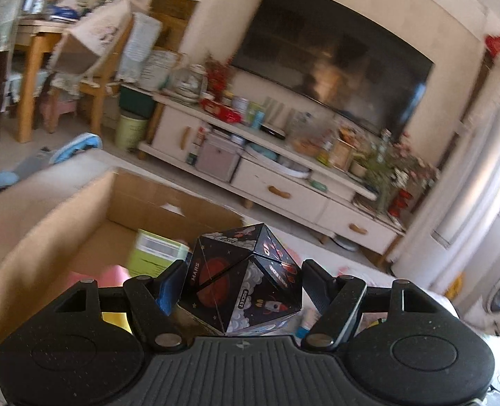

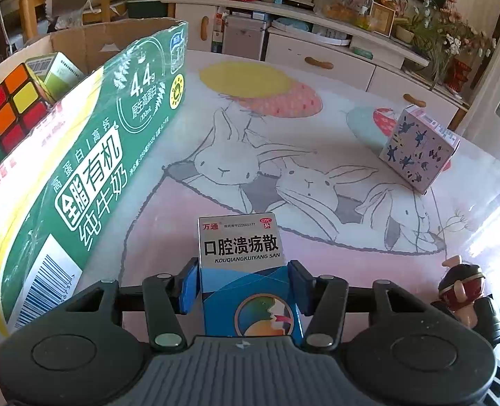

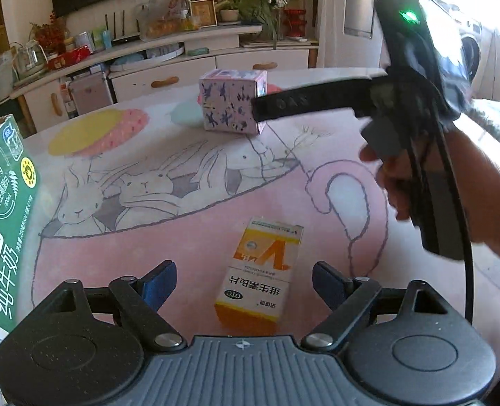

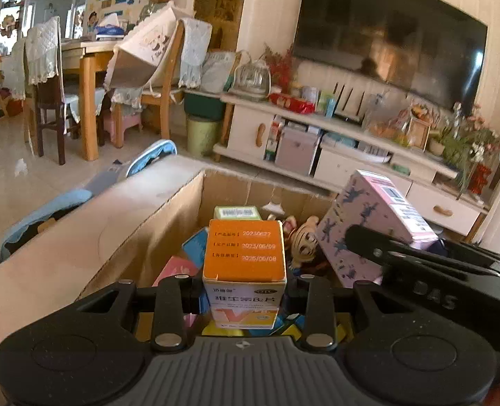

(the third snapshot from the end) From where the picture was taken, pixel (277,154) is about 0.28m away.
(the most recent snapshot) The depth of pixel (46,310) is 0.19m.
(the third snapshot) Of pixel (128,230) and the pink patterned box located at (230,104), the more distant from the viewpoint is the pink patterned box located at (230,104).
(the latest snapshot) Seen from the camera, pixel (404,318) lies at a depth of 0.06m.
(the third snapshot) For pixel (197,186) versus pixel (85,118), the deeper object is pixel (85,118).
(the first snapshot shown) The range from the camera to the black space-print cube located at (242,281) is 0.12m.
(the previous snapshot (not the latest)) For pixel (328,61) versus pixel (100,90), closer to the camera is pixel (100,90).
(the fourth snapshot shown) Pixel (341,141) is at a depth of 1.26m.
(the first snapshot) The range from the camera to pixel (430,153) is 1.29m.
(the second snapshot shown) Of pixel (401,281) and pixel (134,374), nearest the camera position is pixel (134,374).
